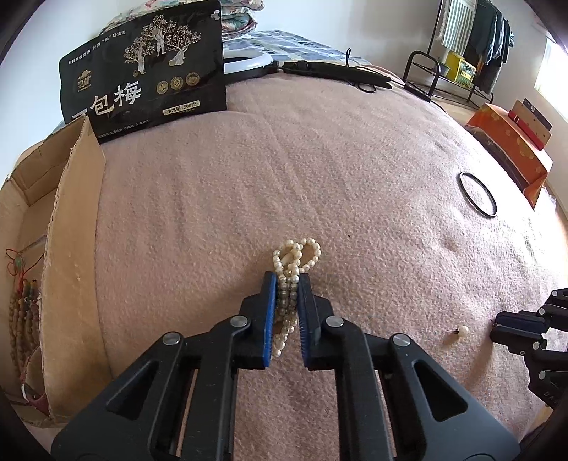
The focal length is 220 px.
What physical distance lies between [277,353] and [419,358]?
6.9 cm

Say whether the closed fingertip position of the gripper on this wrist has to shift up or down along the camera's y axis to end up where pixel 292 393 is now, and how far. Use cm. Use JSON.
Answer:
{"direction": "down", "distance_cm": 5.2}

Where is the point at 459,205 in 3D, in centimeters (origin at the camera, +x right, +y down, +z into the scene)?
(17.8, -1.9, 17.1)

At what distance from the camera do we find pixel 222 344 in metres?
0.06

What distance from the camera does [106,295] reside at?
10.4 centimetres

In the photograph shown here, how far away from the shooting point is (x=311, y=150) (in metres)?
0.19

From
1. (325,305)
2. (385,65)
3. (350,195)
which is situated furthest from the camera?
(385,65)

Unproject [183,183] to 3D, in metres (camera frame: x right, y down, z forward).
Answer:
(-0.082, -0.032, 0.161)

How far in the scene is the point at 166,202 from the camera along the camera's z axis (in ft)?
0.49

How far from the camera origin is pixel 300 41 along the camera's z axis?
0.72 m

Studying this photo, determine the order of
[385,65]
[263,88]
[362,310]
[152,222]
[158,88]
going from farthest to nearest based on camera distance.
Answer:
[385,65] → [263,88] → [158,88] → [152,222] → [362,310]

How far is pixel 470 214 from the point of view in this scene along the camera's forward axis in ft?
0.54

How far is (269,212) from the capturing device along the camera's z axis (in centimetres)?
15.0

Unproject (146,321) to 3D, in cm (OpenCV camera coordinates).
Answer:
(-8.2, 5.7, 10.1)

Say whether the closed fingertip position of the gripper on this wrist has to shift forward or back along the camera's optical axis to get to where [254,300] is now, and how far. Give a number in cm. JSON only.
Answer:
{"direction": "back", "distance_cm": 3.8}

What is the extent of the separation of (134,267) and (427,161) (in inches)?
11.54

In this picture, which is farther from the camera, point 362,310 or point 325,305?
point 362,310

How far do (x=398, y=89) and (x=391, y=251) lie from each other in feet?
1.35

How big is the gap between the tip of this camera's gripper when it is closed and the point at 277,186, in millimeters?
72

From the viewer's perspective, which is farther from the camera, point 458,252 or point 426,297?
point 458,252

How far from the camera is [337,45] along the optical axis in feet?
4.03

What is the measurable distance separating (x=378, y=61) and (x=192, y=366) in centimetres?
217.1

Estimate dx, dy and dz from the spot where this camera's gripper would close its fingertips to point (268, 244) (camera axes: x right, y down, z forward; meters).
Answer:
(-0.010, -0.022, 0.005)

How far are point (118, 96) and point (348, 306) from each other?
317 millimetres

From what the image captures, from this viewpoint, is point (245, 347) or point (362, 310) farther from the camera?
point (362, 310)

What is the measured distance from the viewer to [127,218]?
0.459 feet

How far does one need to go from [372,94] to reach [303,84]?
12.2 centimetres
